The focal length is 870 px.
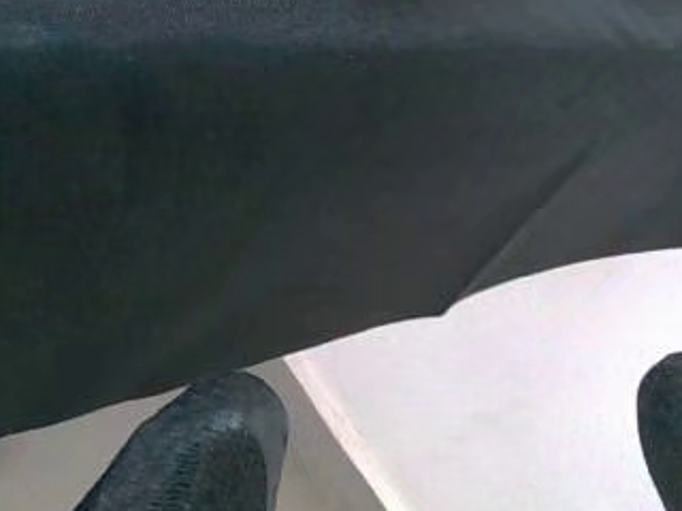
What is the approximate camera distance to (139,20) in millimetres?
134

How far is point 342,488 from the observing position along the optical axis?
0.89m

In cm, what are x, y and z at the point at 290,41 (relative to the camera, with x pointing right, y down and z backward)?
(-0.8, -3.5, -14.8)

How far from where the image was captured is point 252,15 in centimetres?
14.7

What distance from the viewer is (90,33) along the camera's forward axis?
0.13m

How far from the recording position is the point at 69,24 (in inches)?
4.98

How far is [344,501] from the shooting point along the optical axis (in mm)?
886

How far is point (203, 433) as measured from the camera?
0.08 metres

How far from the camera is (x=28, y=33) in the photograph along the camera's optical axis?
12.2 centimetres

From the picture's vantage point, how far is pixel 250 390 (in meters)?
0.09
